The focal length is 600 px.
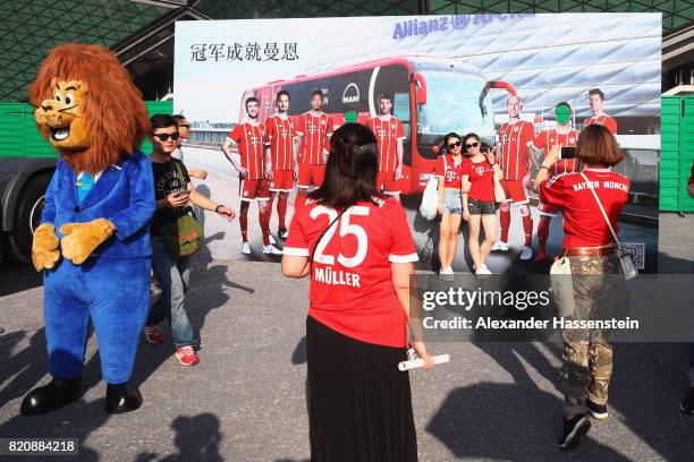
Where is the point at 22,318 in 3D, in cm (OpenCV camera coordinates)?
(-308, 83, 568)

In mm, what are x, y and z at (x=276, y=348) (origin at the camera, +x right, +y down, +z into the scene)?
(-581, 963, 4910)

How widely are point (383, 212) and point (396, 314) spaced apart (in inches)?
16.2

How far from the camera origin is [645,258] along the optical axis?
7.25 m

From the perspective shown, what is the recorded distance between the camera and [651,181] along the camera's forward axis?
7.10 meters

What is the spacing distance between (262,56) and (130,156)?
4.41m

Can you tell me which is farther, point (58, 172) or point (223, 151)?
point (223, 151)

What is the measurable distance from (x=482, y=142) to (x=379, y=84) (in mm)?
1487

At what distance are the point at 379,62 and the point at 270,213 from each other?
2398 millimetres

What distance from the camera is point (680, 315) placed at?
583 centimetres

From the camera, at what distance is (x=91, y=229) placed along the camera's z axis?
3.47 m

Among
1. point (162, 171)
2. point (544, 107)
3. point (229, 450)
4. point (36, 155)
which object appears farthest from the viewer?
point (36, 155)

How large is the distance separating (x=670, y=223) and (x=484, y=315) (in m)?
6.67

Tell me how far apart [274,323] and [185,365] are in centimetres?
122

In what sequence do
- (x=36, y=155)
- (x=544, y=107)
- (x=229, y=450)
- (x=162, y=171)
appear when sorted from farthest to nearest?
(x=36, y=155) → (x=544, y=107) → (x=162, y=171) → (x=229, y=450)

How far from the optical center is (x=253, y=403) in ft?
12.6

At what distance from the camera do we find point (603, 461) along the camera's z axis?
3086 mm

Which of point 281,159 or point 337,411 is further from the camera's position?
point 281,159

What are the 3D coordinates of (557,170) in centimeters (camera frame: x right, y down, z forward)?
(256, -74, 728)

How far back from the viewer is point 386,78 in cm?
756

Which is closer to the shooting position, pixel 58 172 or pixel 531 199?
pixel 58 172

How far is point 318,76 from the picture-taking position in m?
7.75

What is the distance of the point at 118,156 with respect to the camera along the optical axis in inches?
147
